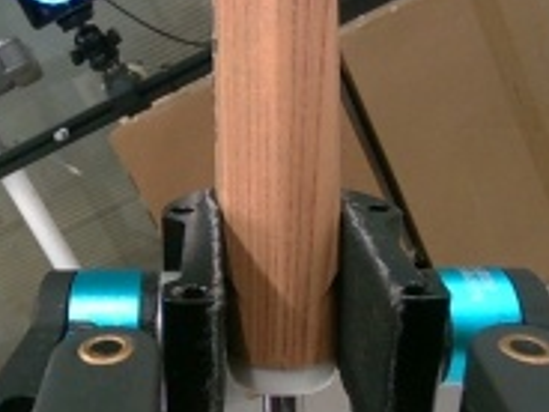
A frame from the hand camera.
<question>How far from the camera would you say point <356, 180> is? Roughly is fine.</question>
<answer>about 1.81 metres</answer>
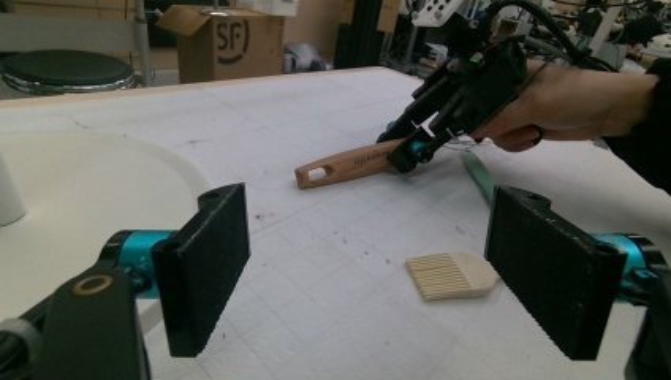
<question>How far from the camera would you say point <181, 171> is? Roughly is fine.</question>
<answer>about 0.24 metres</answer>
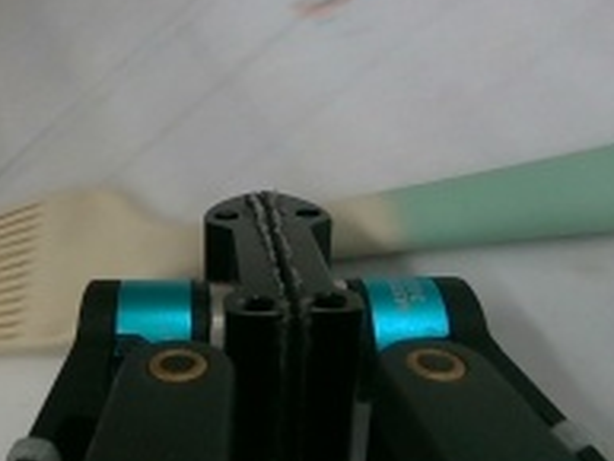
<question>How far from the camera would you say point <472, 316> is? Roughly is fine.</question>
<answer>about 0.08 metres</answer>
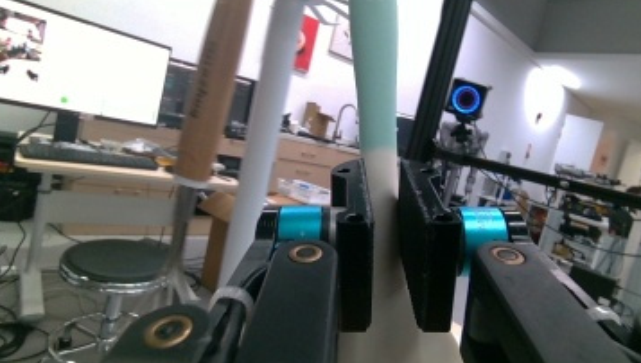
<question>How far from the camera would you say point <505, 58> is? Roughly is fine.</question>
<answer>about 5.41 metres</answer>
